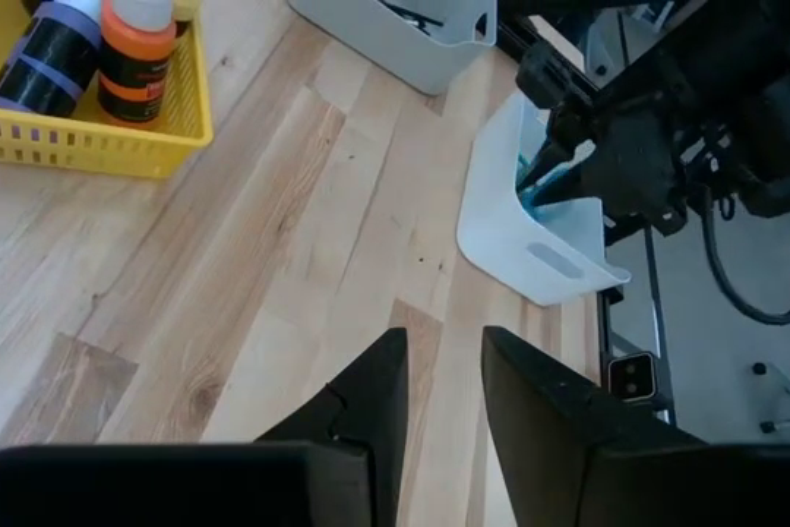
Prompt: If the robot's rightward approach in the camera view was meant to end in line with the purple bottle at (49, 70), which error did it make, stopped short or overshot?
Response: overshot

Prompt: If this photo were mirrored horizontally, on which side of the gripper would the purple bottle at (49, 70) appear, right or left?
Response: right

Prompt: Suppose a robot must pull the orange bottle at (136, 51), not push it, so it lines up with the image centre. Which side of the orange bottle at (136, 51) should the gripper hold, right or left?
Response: right

